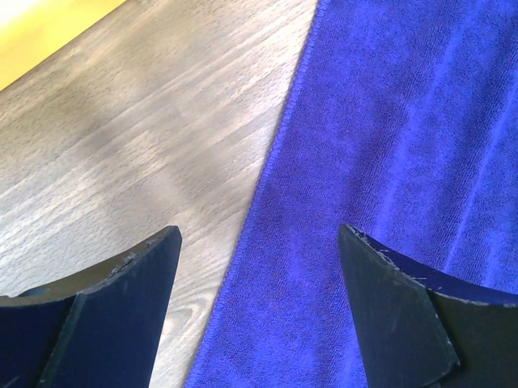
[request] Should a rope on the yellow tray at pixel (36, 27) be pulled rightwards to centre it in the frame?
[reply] yes
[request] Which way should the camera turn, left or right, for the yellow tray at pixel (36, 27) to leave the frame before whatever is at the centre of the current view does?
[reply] right
